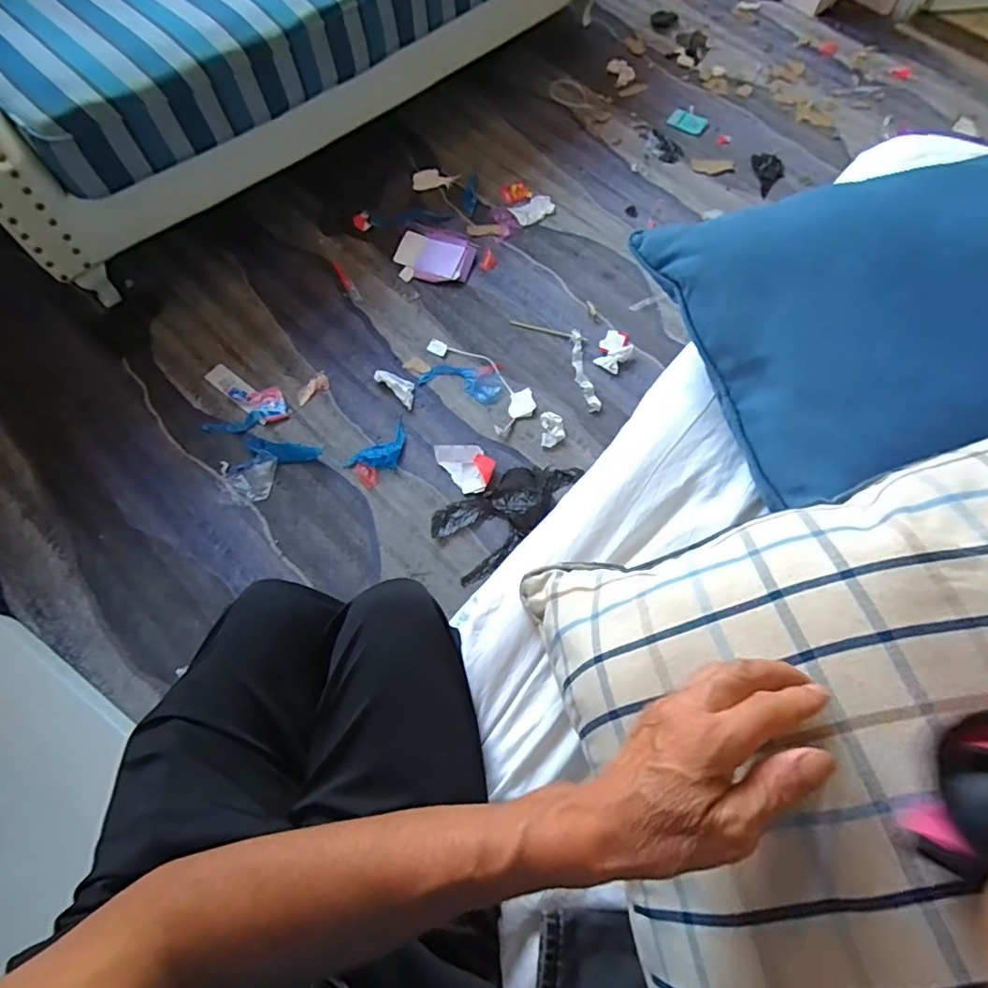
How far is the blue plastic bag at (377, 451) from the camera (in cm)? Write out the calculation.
Opposite edges: (347, 467), (402, 423)
Physical size ≈ 15.3 cm
Size in pixels = √((402 - 347)² + (467 - 423)²) = 70 px
Focal length ≈ 530 px
Distance from the camera = focal length × physical size / size in pixels = 530 × 15.3 / 70 = 115.8 cm
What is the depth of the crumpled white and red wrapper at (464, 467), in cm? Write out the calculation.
Opposite edges: (437, 463), (495, 463)
Physical size ≈ 12.5 cm
Size in pixels = 495 - 437 = 58 px
Distance from the camera = focal length × physical size / size in pixels = 530 × 12.5 / 58 = 114.2 cm
